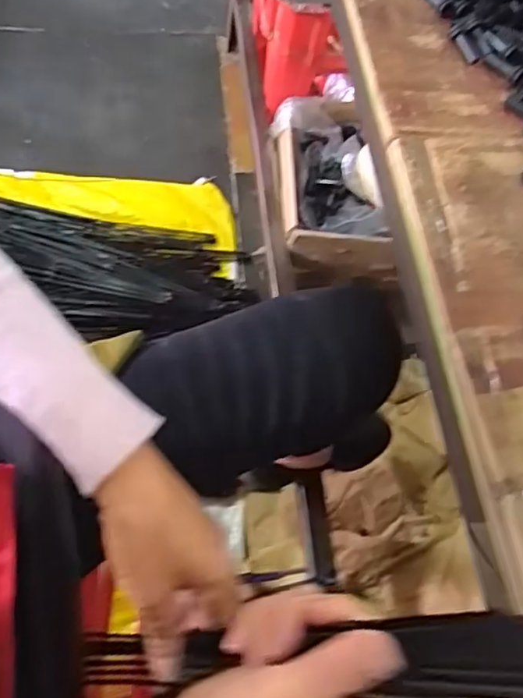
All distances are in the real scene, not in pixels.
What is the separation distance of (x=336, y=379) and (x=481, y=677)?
0.687 ft

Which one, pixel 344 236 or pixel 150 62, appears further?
pixel 150 62

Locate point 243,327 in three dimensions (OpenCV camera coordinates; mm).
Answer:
(-13, -21, 457)

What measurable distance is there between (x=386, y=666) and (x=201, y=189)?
3.436 feet

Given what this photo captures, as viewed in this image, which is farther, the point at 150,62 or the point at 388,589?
the point at 150,62

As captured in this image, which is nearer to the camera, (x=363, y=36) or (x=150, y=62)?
(x=363, y=36)

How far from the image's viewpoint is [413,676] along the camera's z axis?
29.3 cm

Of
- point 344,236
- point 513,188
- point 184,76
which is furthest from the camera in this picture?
point 184,76

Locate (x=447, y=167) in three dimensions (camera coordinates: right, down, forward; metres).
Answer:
(0.148, -0.144, 0.440)

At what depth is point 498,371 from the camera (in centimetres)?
39.3

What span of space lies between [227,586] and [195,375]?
0.452 feet

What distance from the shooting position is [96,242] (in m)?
1.123

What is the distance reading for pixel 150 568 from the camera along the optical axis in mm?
372

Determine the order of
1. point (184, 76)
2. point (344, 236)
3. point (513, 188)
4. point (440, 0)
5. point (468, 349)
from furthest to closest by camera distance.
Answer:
point (184, 76)
point (344, 236)
point (440, 0)
point (513, 188)
point (468, 349)

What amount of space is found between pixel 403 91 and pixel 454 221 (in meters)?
0.129

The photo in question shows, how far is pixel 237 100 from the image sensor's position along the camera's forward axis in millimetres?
1291

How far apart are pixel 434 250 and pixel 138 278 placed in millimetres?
735

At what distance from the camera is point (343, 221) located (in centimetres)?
101.8

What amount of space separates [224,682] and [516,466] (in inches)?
7.71

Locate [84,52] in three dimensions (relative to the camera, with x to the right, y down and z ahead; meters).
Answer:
(-0.427, -0.708, 1.301)

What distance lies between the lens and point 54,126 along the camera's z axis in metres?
1.221

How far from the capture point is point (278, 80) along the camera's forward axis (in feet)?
3.270

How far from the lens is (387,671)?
299 mm
